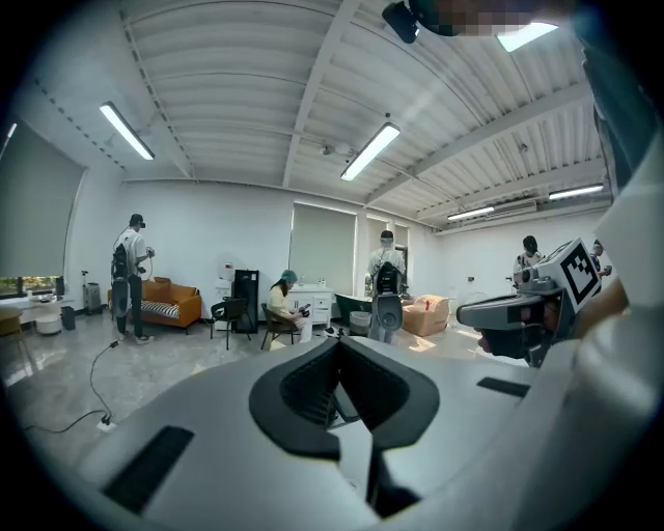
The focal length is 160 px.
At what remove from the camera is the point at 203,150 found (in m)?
1.711

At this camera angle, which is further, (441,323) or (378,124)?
(441,323)

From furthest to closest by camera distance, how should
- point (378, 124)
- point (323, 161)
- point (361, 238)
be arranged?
point (361, 238) > point (323, 161) > point (378, 124)

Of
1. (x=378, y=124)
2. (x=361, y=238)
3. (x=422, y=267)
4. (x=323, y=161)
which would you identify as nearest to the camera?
(x=378, y=124)

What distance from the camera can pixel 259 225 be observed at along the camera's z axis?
274.0 centimetres

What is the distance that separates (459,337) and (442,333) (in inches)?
12.72

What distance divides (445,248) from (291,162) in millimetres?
5160

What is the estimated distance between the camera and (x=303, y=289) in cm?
258.6

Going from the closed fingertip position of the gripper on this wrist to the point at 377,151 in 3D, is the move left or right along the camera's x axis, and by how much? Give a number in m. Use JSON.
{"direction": "right", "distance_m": 0.502}

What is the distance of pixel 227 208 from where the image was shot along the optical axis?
2485 mm

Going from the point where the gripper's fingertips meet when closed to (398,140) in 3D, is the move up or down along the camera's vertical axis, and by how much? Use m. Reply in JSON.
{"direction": "up", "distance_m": 1.648}

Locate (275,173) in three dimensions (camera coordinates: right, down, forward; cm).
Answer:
(-107.6, -162.6, 258.8)

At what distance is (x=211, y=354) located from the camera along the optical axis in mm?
1441

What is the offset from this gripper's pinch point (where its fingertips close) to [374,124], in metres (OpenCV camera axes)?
(0.471, -1.670, 1.366)

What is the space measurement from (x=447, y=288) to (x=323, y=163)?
5.077 meters

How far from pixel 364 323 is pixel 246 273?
203.9 centimetres

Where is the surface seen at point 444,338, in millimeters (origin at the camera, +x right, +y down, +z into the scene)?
(1965, 1376, 2265)

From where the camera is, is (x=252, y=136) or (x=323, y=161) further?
(x=323, y=161)

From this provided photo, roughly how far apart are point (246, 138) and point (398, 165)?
7.612 ft

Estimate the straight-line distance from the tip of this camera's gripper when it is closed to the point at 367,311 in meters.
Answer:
2.809

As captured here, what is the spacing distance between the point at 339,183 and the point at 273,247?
1802 millimetres

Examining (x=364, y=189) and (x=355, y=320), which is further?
(x=364, y=189)

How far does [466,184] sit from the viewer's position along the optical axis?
226.7 cm

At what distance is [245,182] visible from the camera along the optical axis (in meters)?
2.464

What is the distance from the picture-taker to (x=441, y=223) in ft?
14.639

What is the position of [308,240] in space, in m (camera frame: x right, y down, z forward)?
(-0.515, -0.439, 3.202)

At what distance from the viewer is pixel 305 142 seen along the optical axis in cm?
184.2
